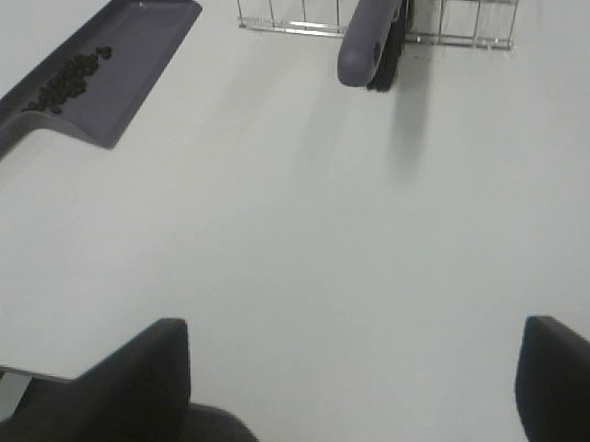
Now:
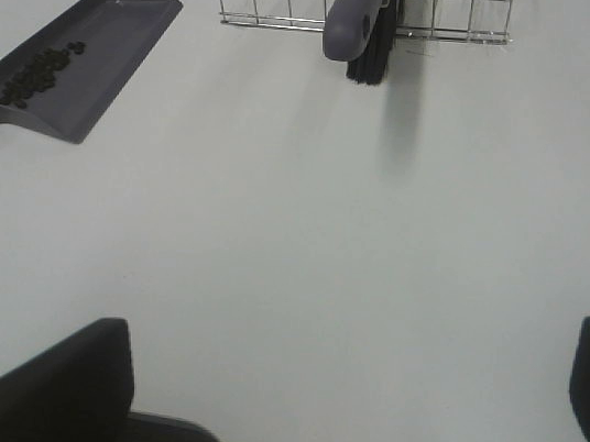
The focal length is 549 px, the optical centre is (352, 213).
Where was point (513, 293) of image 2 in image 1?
[508, 294]
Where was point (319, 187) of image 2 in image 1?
[333, 192]
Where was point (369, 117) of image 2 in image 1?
[379, 123]
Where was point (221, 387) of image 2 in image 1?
[248, 377]
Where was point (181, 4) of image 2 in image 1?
[200, 7]
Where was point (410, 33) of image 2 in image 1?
[418, 39]
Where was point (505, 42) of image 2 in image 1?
[509, 48]
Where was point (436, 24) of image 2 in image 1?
[443, 30]
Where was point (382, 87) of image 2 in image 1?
[391, 93]
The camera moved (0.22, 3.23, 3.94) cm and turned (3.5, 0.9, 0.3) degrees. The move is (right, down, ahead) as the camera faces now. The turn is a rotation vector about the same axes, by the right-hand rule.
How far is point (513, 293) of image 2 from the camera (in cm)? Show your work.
In image 1: (508, 294)
Lens distortion: small
Corrected for the turn = (508, 294) rotated by (-3.5, -0.9, -0.3) degrees = (501, 327)
Parallax in y = 327 - 293 = 34 px
Pixels from centre = 327 - 213 = 114 px
Depth = (focal length * move down - pixels from centre * move ahead) / parallax = (549 * 3.23 - 114 * 3.94) / 34 = (1773.27 - 449.16) / 34 = 1324.11 / 34 = 38.9 cm
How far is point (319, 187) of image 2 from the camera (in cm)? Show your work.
In image 1: (333, 192)
Lens distortion: small
Corrected for the turn = (333, 192) rotated by (-3.5, -0.9, -0.3) degrees = (324, 226)
Parallax in y = 226 - 187 = 39 px
Pixels from centre = 226 - 213 = 13 px
Depth = (focal length * move down - pixels from centre * move ahead) / parallax = (549 * 3.23 - 13 * 3.94) / 39 = (1773.27 - 51.22) / 39 = 1722.05 / 39 = 44.2 cm
